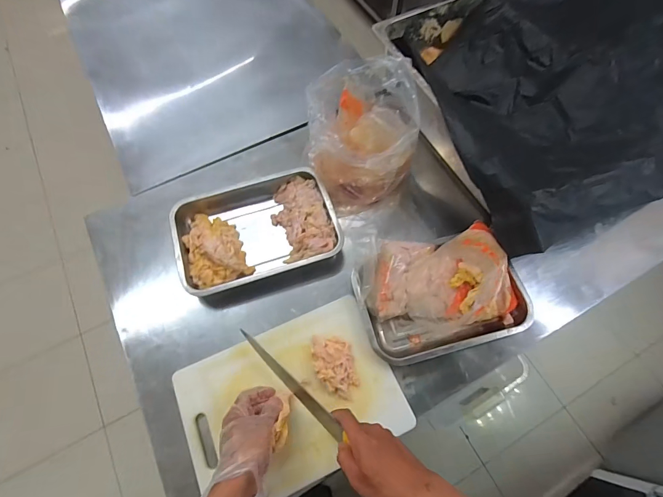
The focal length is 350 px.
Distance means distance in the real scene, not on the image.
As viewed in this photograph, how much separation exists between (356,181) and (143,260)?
450 mm

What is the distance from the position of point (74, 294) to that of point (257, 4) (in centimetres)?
140.9

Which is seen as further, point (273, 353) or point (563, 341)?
point (563, 341)

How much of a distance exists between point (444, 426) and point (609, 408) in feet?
2.191

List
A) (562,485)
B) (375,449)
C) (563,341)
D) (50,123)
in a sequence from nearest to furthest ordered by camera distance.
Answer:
(375,449) < (562,485) < (563,341) < (50,123)

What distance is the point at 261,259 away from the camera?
0.707 meters

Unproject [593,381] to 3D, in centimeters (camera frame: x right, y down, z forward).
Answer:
(105.0, 53.4, 138.9)

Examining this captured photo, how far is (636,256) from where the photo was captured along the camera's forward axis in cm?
70.5

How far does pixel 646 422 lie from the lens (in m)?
1.271

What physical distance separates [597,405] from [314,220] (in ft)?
4.676

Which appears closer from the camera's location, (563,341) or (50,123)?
(563,341)

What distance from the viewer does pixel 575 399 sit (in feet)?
4.460

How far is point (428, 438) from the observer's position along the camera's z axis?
128.7 centimetres

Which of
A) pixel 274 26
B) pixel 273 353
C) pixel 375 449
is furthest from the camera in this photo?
pixel 274 26

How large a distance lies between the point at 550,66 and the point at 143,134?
3.004ft

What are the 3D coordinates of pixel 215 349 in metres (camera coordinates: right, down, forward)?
(-0.210, 0.183, 0.627)

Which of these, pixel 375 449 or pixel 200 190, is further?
pixel 200 190

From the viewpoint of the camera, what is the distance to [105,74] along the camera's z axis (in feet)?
2.848

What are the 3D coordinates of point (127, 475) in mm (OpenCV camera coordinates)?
(-794, 887, 1354)

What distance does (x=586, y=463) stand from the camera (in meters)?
1.253

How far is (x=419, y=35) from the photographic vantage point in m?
0.839

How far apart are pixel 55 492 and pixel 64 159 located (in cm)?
154.0

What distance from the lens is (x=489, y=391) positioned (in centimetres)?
108.4
